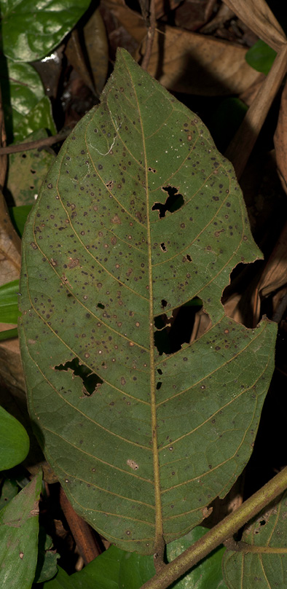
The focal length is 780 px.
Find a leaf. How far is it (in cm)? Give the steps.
Location: (115, 309)
Edge pixels: (122, 50), (148, 553)
Apparent size = sqrt((148 - 122)^2 + (553 - 50)^2) = 504 px
Real size ≈ 14.0 cm
Distance from the camera = focal length * real size / apparent size = 780 * 14.0 / 504 = 21.7 cm
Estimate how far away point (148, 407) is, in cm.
21.9
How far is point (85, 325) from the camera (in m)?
0.215
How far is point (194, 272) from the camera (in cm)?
21.7
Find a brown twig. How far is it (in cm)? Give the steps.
Location: (80, 531)
Edge pixels: (60, 490), (95, 558)
Apparent size = sqrt((95 - 60)^2 + (558 - 490)^2) = 76 px
Real size ≈ 2.6 cm
Distance from the camera = focal length * real size / apparent size = 780 * 2.6 / 76 = 26.7 cm
